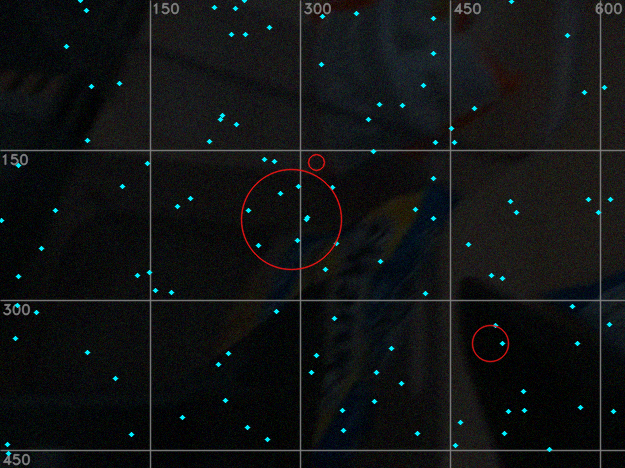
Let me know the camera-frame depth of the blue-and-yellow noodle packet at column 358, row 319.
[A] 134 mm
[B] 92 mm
A
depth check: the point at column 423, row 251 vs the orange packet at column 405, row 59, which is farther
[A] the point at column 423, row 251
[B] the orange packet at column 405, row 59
B
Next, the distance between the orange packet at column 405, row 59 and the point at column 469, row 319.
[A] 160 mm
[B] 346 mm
A
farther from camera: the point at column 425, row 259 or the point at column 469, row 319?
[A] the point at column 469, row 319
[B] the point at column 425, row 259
B
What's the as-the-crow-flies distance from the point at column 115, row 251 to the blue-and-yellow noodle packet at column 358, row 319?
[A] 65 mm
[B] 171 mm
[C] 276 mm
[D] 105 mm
B
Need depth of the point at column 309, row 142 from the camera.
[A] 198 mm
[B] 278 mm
B
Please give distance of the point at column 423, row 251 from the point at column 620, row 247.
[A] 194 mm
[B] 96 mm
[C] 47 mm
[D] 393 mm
A
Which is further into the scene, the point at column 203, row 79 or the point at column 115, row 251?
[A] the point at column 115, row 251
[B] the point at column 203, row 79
B
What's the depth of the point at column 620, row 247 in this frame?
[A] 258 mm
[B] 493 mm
A
